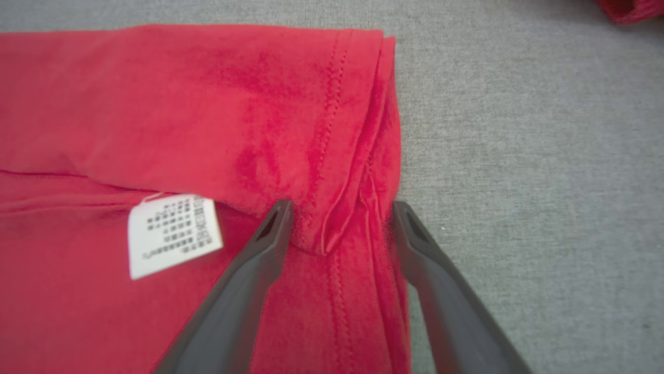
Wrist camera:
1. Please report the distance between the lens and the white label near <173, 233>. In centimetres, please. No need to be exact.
About 8 cm
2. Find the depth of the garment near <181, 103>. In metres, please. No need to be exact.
About 0.11 m
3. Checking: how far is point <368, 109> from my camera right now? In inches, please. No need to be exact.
About 4 in
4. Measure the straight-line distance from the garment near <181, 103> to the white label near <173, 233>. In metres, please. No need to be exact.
About 0.06 m
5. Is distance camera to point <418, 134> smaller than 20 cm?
Yep
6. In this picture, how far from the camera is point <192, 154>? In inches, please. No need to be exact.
About 4 in
